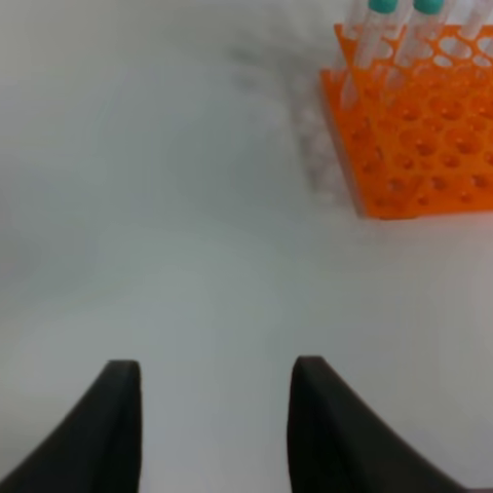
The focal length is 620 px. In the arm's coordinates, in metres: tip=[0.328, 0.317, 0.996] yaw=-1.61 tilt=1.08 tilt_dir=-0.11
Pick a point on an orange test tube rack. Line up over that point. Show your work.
Orange test tube rack: pixel (426, 134)
Going straight down, the gripper lands: below the image
Gap right in the image ≈ 0.200 m
Gap up in the image ≈ 0.324 m
Image right, in the arm's axes = (cos(yaw), sin(yaw)) = (cos(-1.61), sin(-1.61)) = (-0.039, -0.999)
Image up, in the arm's axes = (-sin(yaw), cos(yaw)) = (0.999, -0.039)
Move = gap right × image right + gap up × image up = 0.200 × (-0.039, -0.999) + 0.324 × (0.999, -0.039) = (0.316, -0.212) m
Target = tip + move = (0.328, 0.317) + (0.316, -0.212) = (0.644, 0.105) m
Length of the move = √(0.316² + (-0.212)²) = 0.381 m
Lined up to begin with (within 0.02 m)? 0.381 ≥ 0.02, so no
